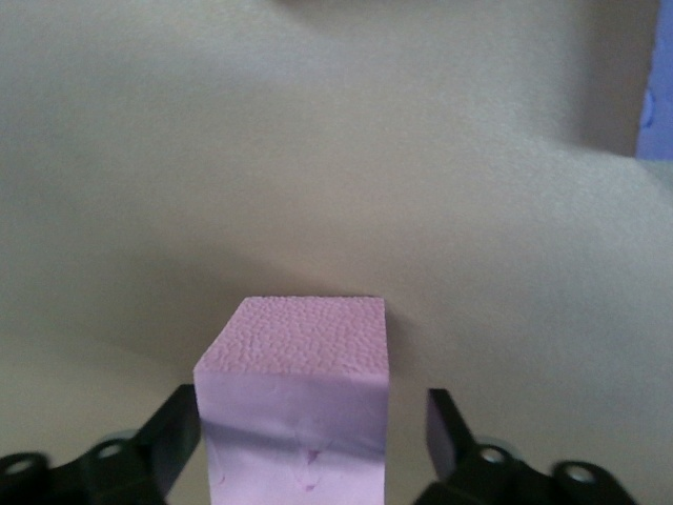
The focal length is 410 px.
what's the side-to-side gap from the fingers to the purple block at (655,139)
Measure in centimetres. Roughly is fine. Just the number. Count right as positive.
+12

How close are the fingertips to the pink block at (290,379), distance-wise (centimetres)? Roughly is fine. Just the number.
5

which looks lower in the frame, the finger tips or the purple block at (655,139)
the finger tips

